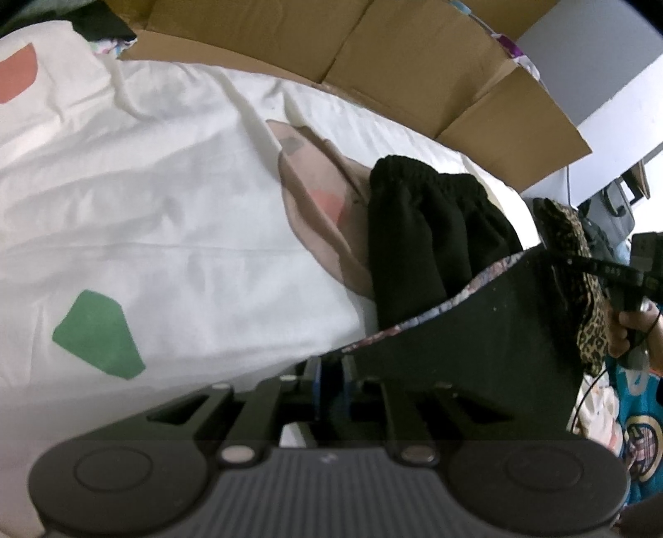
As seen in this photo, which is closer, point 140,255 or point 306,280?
point 140,255

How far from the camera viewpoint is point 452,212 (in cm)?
24.5

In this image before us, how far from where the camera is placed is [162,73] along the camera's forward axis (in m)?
0.200

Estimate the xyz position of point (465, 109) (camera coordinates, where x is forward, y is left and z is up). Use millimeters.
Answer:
(420, -223, 308)

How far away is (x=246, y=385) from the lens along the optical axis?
15.6 cm

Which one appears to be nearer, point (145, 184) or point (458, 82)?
point (145, 184)

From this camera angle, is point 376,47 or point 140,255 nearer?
point 140,255

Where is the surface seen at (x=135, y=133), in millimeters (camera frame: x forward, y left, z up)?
(169, 145, 116)

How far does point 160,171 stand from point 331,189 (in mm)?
136

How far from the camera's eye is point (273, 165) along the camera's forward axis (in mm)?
223

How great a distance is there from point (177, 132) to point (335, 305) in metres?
0.177

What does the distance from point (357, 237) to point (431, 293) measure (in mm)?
72

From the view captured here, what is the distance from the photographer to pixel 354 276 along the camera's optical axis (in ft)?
0.737

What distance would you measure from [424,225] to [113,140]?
245mm

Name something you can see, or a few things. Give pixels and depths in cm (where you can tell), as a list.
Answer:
- white bedsheet [166,207]: 16.7 cm
- black garment [477,352]

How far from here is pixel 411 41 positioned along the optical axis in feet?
0.986

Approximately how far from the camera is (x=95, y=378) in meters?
0.112

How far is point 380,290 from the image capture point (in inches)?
8.56
